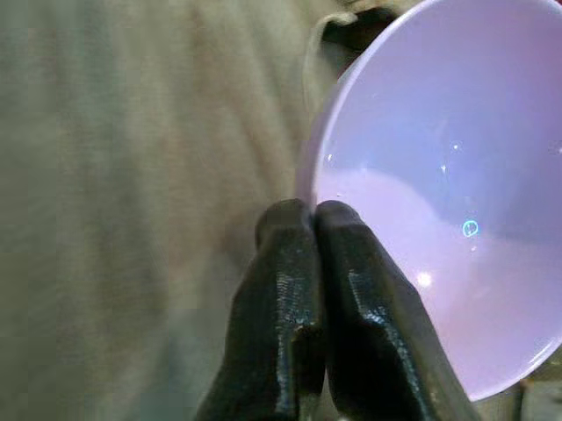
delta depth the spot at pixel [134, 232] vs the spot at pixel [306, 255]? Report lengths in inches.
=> 2.8 inches
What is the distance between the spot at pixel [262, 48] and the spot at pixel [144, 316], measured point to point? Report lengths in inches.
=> 8.1 inches
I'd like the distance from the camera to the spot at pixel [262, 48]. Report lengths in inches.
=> 10.2 inches
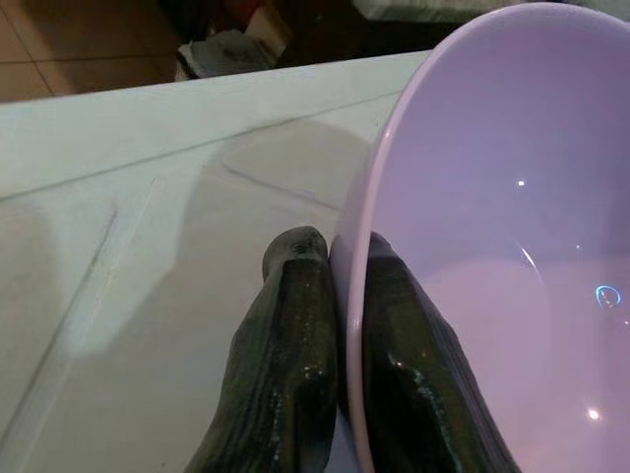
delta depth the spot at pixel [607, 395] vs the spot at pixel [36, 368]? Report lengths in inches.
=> 2.0 inches
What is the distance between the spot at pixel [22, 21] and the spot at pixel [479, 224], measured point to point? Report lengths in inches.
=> 46.8 inches
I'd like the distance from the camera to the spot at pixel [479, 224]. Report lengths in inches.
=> 5.4 inches
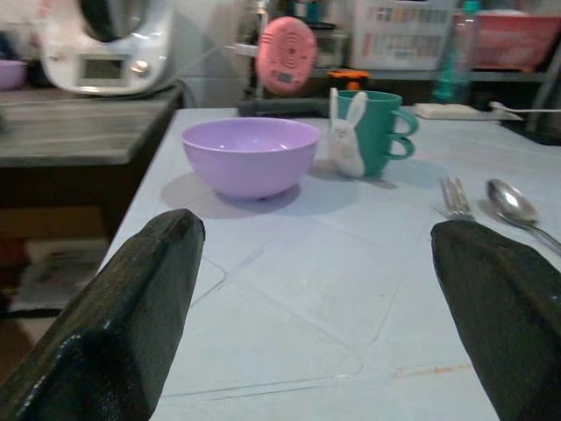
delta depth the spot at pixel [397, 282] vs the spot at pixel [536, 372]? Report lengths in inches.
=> 7.7 inches
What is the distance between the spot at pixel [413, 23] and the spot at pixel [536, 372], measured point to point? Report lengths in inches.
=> 35.3 inches
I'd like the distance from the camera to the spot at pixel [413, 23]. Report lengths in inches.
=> 31.5 inches
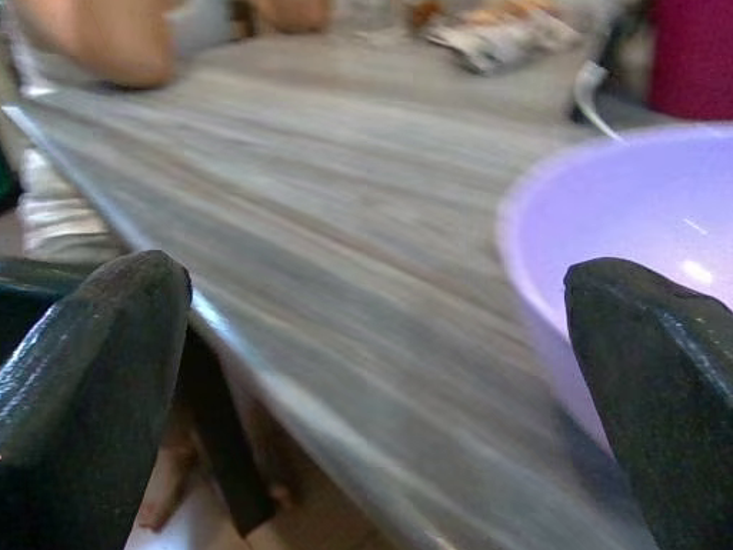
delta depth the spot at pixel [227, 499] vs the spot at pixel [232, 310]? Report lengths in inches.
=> 24.4 inches
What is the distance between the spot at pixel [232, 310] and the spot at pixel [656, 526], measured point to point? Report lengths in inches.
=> 7.9 inches
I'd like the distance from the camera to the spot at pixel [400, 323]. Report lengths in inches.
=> 9.0 inches
